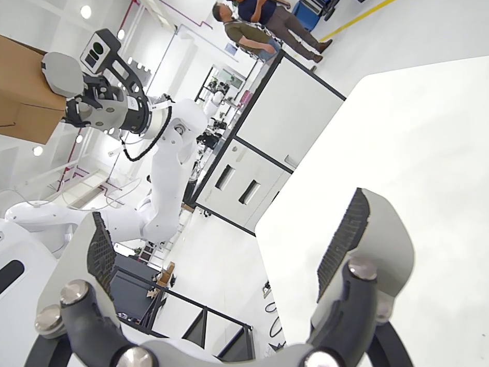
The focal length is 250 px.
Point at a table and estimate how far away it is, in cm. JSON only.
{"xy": [431, 152], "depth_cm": 39.1}
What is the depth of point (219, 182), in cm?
113.2
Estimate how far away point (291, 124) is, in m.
1.030
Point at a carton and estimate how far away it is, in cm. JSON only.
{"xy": [13, 90], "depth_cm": 26.5}
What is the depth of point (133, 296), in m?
3.393
